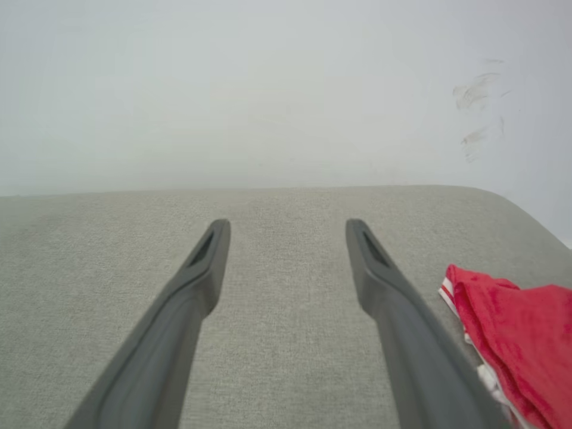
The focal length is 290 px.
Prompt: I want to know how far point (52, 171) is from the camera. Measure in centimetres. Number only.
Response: 69.7

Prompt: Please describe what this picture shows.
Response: Two grey gripper fingers reach over a plain grey surface in front of a pale wall with some scuff marks, with a red and white cloth at the lower right.

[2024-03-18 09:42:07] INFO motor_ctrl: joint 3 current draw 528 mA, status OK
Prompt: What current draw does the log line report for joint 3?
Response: 528 mA

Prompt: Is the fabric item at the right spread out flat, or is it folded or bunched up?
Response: Folded or bunched up

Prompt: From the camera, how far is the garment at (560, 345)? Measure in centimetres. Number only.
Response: 20.2

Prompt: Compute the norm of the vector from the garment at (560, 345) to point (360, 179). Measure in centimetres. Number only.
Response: 49.3

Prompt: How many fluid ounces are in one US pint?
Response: 16 fluid ounces

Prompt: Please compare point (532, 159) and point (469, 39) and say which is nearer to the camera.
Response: point (469, 39)

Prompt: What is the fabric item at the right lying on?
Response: A grey surface

